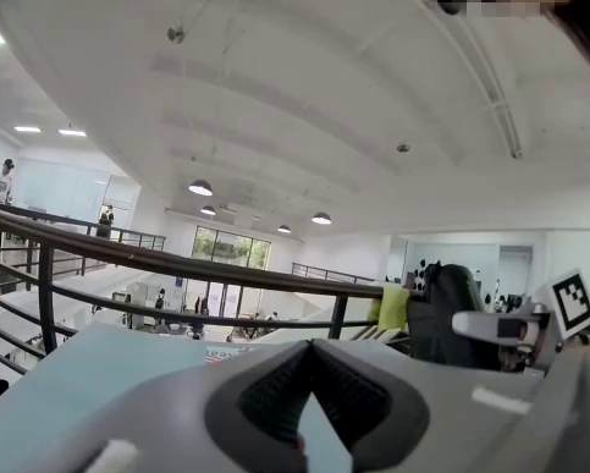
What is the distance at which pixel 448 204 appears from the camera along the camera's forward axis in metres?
3.02

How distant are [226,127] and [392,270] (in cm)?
530.0

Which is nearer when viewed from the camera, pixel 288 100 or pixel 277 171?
pixel 288 100

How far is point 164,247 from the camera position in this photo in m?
5.35

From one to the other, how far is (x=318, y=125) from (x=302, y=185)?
2.04 metres

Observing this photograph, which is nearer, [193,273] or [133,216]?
[193,273]

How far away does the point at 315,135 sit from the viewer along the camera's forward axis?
333.3 centimetres

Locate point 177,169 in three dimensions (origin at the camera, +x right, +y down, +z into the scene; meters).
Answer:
(-3.357, -1.968, 4.708)

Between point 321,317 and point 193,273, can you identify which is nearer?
point 193,273

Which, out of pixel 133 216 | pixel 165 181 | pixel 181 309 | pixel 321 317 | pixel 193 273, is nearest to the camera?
pixel 193 273

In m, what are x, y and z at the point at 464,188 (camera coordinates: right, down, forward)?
(3.304, -1.010, 2.773)

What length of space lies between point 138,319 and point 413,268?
8356 mm

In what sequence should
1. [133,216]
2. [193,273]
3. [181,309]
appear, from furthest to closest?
[181,309], [133,216], [193,273]

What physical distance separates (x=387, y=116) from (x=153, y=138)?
4642 millimetres

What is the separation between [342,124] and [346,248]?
3394 millimetres

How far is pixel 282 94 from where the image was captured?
260.5 centimetres

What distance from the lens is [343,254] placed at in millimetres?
5290

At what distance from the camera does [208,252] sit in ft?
19.34

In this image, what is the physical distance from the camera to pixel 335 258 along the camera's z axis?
5.52m

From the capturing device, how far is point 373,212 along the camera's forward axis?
15.018 ft

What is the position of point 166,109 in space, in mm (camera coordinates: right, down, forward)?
(-2477, -2493, 2815)

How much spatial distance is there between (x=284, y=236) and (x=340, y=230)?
6.954 feet

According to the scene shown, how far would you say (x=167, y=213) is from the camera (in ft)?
18.14
